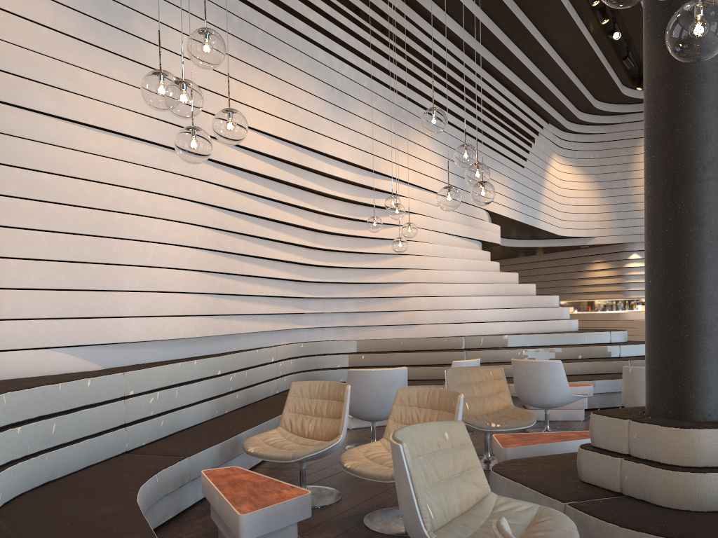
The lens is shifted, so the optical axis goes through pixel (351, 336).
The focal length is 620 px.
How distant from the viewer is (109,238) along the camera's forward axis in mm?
4174

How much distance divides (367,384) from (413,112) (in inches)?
166

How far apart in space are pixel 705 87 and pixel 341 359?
5.50 m

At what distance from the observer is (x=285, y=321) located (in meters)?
6.88

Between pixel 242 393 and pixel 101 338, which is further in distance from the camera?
pixel 242 393

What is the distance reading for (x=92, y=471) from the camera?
355cm

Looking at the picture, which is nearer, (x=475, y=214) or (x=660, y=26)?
(x=660, y=26)

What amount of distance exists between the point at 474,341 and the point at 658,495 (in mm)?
5436

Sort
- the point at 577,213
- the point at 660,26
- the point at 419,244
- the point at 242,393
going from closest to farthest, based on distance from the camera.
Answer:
the point at 660,26 → the point at 242,393 → the point at 419,244 → the point at 577,213

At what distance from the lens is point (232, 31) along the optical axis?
17.0 feet

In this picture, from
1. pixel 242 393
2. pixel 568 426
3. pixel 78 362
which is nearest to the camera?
pixel 78 362

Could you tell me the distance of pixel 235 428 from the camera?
4.82m

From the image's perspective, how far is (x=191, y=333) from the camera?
4.92m

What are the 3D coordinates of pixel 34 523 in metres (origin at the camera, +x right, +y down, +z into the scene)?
(-1.37, 0.81, 2.67)

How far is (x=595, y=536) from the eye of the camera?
2.65m

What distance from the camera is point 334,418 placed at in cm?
433

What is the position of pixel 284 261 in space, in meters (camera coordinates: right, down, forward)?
(-0.71, -0.78, 6.52)

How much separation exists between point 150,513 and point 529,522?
2.17m

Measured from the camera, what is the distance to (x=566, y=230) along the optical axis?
14.1 m

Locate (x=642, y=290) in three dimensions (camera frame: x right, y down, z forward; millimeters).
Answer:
(6955, -1088, 14785)

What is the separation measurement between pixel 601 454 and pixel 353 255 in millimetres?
4865

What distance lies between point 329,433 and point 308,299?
128 inches

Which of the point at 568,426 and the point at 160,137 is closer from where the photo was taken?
the point at 160,137
